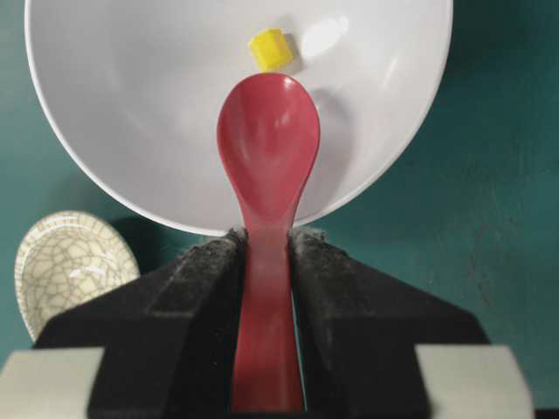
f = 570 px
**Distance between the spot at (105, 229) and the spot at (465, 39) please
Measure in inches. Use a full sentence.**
The direct distance between the spot at (105, 229) and the spot at (465, 39) works out to 7.3 in.

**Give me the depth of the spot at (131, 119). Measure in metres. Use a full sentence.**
From the lens, the spot at (131, 119) is about 0.244 m away.

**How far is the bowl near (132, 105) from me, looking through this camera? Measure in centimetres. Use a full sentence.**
The camera sees the bowl near (132, 105) at a depth of 24.6 cm.

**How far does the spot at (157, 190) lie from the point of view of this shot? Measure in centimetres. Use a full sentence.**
Measured from the camera, the spot at (157, 190) is 22.7 cm away.

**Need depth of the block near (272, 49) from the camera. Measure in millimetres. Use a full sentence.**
The estimated depth of the block near (272, 49) from the camera is 245 mm.

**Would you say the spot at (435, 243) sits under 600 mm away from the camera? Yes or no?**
yes

